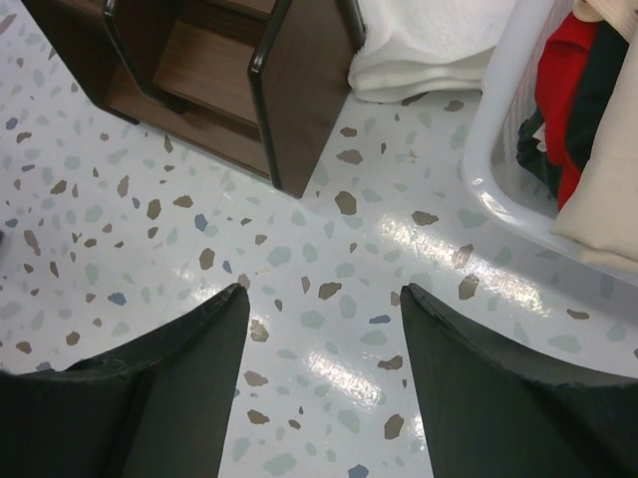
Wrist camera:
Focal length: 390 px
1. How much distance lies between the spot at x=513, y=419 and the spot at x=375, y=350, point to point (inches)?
10 in
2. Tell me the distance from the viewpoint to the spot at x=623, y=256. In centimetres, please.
16 cm
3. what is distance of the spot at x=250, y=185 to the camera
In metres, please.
0.34 m
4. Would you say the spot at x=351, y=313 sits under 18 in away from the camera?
Yes
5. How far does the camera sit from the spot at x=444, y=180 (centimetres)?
30 cm
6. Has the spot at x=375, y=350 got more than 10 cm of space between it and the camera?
Yes
